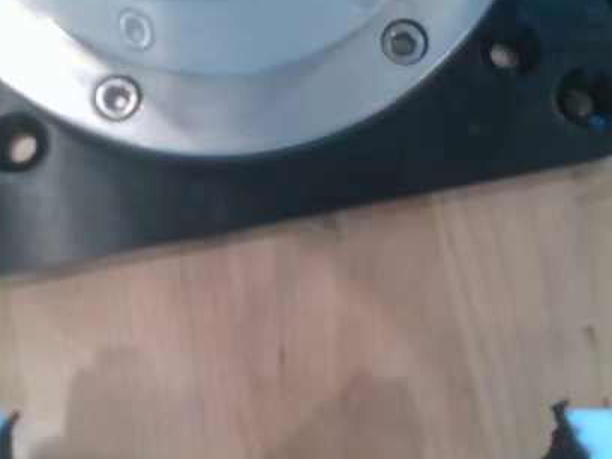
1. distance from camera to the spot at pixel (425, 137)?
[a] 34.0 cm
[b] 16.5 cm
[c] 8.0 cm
[b]
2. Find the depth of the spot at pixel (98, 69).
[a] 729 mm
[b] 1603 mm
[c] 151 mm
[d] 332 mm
[c]
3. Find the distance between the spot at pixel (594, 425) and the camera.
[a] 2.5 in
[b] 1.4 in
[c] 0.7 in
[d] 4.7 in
[d]
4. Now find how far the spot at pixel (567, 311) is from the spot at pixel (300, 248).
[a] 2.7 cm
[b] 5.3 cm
[b]
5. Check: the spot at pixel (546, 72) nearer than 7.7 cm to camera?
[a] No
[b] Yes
[a]
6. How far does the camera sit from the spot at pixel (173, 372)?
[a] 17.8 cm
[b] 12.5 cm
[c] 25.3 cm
[a]
